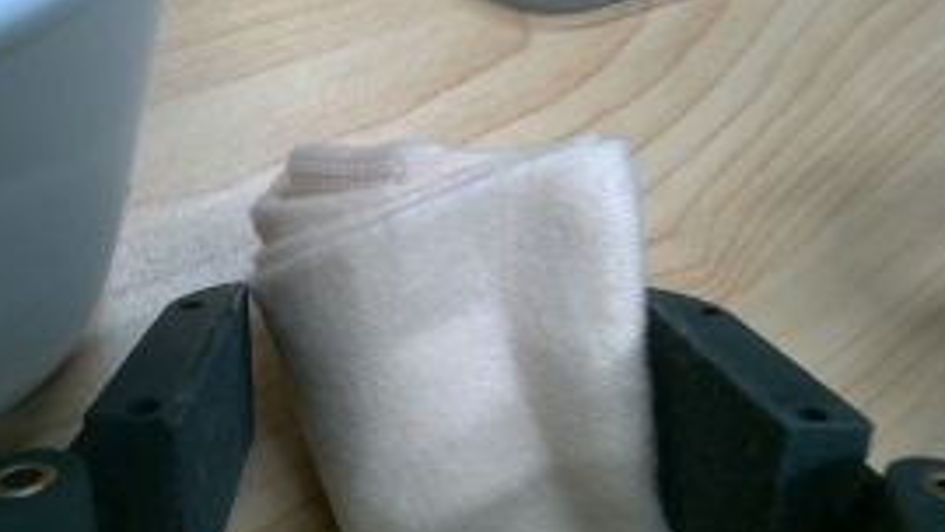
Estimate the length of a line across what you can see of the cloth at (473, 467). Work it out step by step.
Real span ≈ 3.7 cm
Edge pixels: (337, 520), (648, 401)
Span in pixels = sqrt((648 - 337)^2 + (520 - 401)^2) = 333 px
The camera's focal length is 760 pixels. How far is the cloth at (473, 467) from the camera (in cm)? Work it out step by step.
Depth = focal length * real span / span in pixels = 760 * 3.7 / 333 = 8.4 cm
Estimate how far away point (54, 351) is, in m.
0.10
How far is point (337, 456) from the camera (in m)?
0.09
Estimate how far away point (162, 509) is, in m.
0.07
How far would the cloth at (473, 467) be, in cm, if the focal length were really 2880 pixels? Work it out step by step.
Depth = focal length * real span / span in pixels = 2880 * 3.7 / 333 = 32.0 cm
